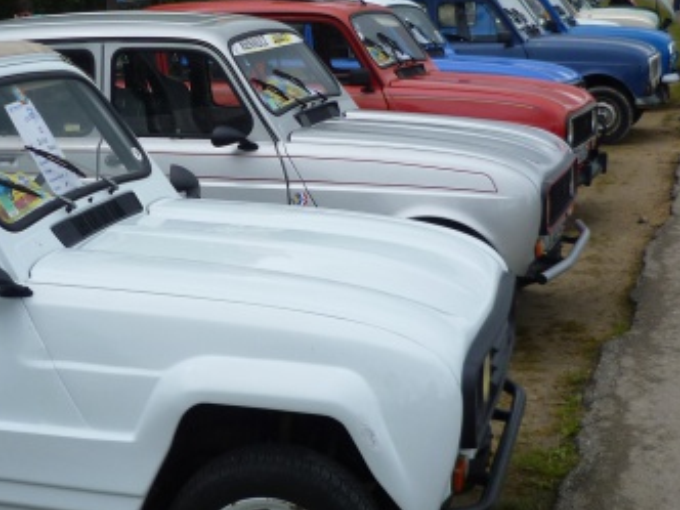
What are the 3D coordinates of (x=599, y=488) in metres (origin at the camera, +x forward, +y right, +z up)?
(5.51, 1.03, -0.93)

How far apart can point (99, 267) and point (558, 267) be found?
3601 millimetres

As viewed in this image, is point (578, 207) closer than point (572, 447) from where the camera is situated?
No

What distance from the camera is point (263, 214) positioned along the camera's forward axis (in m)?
5.09

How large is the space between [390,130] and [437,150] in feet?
1.86

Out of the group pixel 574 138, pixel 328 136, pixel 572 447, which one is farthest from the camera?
pixel 574 138

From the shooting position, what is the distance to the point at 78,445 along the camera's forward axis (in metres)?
3.96

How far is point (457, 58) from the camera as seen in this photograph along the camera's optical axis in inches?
450

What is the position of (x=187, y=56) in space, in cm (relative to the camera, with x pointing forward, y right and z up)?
(718, -83, 109)

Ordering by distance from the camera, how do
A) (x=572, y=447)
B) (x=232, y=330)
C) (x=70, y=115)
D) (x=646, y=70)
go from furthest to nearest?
1. (x=646, y=70)
2. (x=572, y=447)
3. (x=70, y=115)
4. (x=232, y=330)

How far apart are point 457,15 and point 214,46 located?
682cm

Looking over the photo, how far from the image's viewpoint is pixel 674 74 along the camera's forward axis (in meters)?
16.5

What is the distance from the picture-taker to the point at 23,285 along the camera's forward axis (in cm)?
400

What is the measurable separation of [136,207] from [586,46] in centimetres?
1035

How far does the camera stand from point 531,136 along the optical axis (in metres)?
8.18

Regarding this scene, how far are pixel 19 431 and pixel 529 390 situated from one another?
342cm

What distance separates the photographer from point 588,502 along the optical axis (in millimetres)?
5376

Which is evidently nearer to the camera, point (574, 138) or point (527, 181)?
point (527, 181)

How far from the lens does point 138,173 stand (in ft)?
17.0

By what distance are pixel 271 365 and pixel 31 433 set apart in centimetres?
79

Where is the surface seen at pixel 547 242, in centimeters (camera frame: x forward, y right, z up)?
(726, 111, 7)

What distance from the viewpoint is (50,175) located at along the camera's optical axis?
15.0 feet

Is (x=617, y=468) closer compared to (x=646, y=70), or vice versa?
(x=617, y=468)
